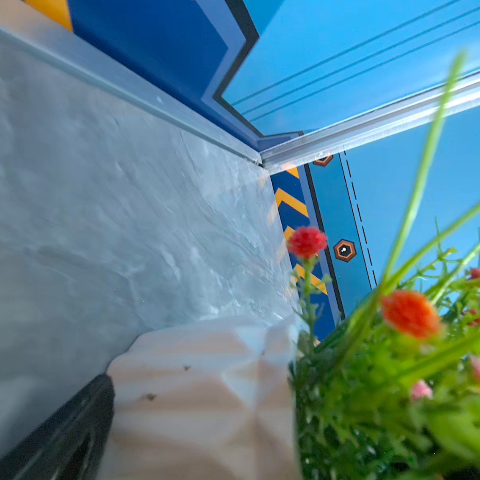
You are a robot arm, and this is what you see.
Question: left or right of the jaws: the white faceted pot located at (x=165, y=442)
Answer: left

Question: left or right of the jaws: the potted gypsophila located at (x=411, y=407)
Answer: right

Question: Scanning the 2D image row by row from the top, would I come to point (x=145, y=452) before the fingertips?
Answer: no

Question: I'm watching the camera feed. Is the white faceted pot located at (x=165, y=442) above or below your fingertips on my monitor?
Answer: below

